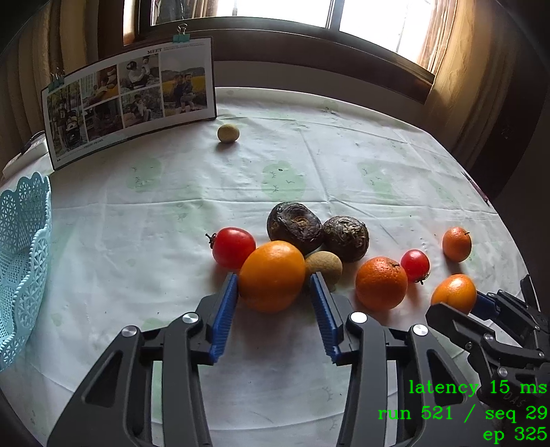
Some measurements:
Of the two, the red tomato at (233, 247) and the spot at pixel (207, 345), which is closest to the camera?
the spot at pixel (207, 345)

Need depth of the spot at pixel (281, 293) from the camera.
11.1 centimetres

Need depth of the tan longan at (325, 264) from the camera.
13.0 centimetres

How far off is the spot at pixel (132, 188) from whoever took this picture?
18.2 centimetres

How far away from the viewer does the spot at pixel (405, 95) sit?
60.7 centimetres

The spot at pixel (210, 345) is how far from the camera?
6.8 centimetres

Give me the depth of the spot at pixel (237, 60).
50.6 centimetres

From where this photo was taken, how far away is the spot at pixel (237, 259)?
12.8 centimetres

